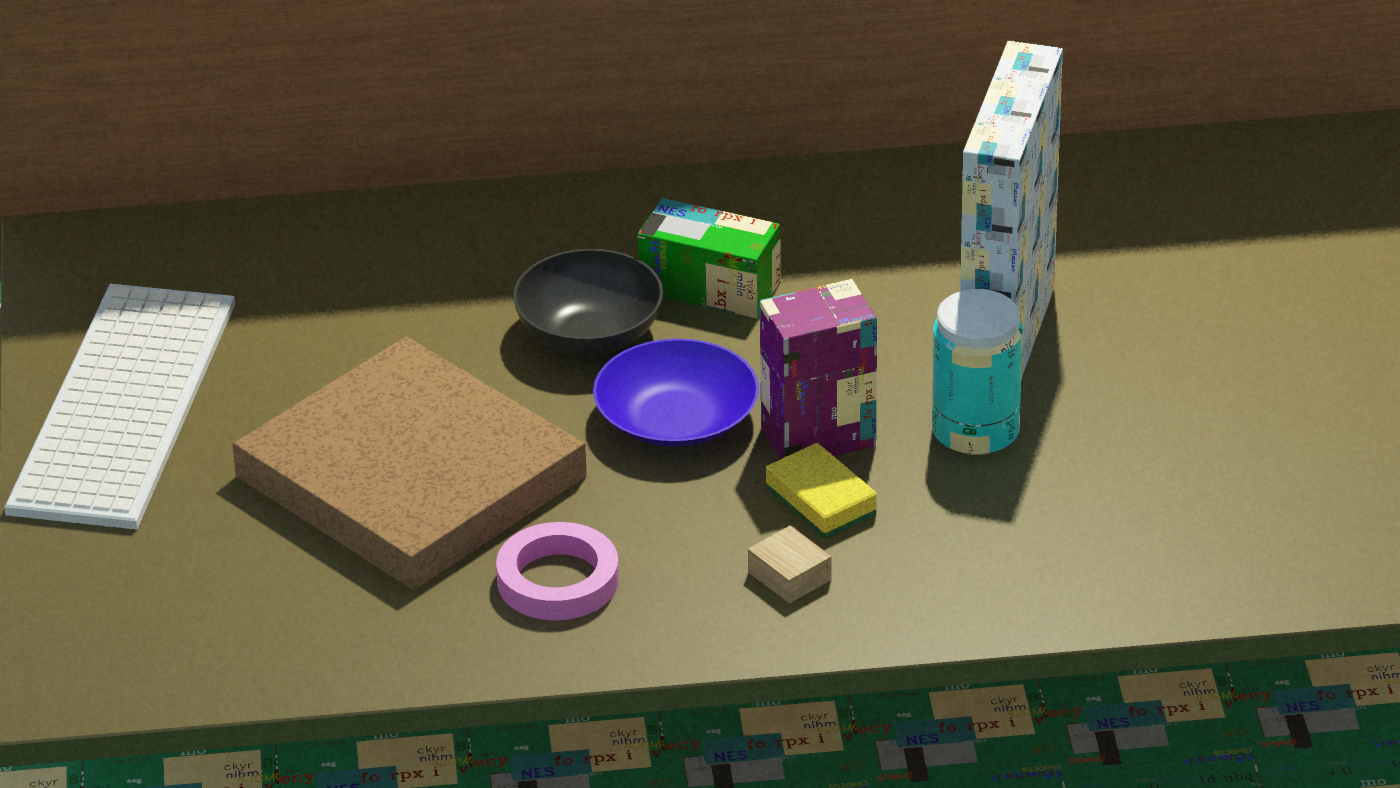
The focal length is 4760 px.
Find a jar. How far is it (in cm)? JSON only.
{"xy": [977, 372], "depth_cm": 451.0}
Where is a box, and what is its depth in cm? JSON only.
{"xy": [1015, 185], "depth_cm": 448.0}
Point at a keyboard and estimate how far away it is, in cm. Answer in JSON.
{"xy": [121, 407], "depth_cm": 463.6}
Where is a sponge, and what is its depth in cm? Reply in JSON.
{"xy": [821, 490], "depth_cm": 449.7}
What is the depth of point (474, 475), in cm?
450.2
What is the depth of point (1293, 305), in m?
4.76
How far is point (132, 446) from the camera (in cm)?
458.7
